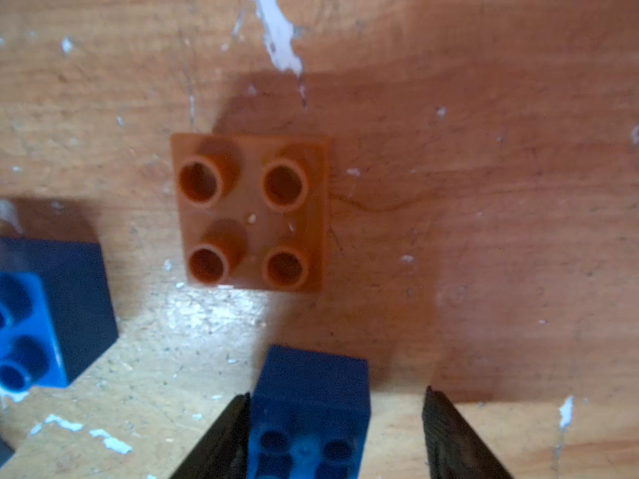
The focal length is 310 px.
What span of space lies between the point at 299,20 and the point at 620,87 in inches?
3.02

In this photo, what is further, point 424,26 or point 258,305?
point 258,305

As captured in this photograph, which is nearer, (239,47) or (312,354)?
(239,47)

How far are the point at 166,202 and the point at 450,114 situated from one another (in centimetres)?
7.8

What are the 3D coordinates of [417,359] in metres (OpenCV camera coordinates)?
(0.031, 0.035, 0.095)

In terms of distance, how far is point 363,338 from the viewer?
3.73 inches

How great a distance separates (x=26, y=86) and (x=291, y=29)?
6.8cm

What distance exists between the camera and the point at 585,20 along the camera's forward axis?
0.064m

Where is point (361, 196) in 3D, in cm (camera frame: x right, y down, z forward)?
(1.1, -1.1, 8.1)

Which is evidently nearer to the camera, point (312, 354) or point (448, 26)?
point (448, 26)

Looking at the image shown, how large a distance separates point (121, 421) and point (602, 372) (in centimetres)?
16.3

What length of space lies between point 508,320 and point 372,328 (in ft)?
0.134

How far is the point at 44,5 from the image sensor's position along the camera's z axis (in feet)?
0.245

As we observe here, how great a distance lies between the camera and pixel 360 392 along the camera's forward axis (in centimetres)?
8.4

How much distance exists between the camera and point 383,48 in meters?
0.070

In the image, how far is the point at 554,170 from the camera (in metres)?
0.074

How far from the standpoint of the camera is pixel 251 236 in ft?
0.221

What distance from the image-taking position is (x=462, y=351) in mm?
93

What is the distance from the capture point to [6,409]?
4.65 inches

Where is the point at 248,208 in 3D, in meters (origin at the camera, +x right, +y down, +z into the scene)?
(-0.015, -0.006, 0.065)

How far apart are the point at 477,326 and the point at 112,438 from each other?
0.440 ft
